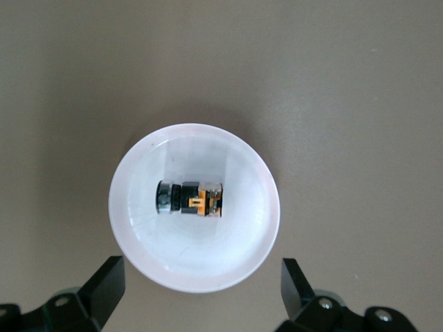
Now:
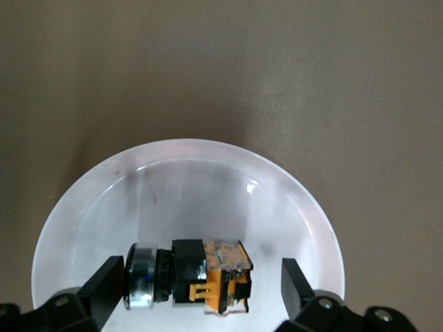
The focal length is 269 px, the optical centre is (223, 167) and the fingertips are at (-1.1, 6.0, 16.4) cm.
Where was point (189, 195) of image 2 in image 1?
[192, 156]
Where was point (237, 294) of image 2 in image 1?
[215, 205]
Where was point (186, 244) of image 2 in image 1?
[189, 183]
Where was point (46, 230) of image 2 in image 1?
[115, 178]
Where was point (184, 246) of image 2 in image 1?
[188, 184]
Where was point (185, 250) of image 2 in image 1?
[188, 184]
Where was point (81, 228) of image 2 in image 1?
[133, 176]
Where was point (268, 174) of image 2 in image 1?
[236, 144]
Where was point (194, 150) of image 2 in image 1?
[194, 130]
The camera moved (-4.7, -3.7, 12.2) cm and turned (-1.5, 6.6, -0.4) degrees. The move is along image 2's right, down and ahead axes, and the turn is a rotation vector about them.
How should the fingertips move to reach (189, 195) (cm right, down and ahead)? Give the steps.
Same point in image 1: (192, 156)
Lens distortion: small
Without the rotation = (192, 156) rotated by (1.5, -6.6, 0.4) degrees = (160, 148)
Shift in y = 148 - 195 = -47 px
Pixels from centre = 148 - 167 = -19 px
Depth = (focal length * move down - pixels from centre * move ahead) / shift = (269 * (-3.7) - (-19) * 12.2) / (-47) = (-995.3 - (-231.8)) / (-47) = -763.5 / (-47) = 16.2 cm
Right of the camera = (x - centre x) * depth / focal length = (189 - 223) * 16.2 / 269 = -2.0 cm
Down from the camera = (y - centre y) * depth / focal length = (195 - 167) * 16.2 / 269 = 1.7 cm
From the fingertips = (right, down, depth) - fingertips = (-2.0, 1.7, 16.2) - (-1.1, 6.0, 16.4) = (-0.9, -4.3, -0.2) cm
Would closing now pinch that exact spot? no
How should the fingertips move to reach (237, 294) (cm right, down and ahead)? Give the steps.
Same point in image 1: (215, 205)
Lens distortion: small
Without the rotation = (215, 205) rotated by (1.5, -6.6, 0.4) degrees = (184, 198)
Shift in y = 198 - 294 = -96 px
Pixels from centre = 198 - 167 = 31 px
Depth = (focal length * move down - pixels from centre * move ahead) / shift = (269 * (-3.7) - 31 * 12.2) / (-96) = (-995.3 - 378.2) / (-96) = -1373.5 / (-96) = 14.3 cm
Right of the camera = (x - centre x) * depth / focal length = (237 - 223) * 14.3 / 269 = 0.7 cm
Down from the camera = (y - centre y) * depth / focal length = (294 - 167) * 14.3 / 269 = 6.8 cm
From the fingertips = (right, down, depth) - fingertips = (0.7, 6.8, 14.3) - (-1.1, 6.0, 16.4) = (1.8, 0.8, -2.1) cm
Would closing now pinch that exact spot? yes
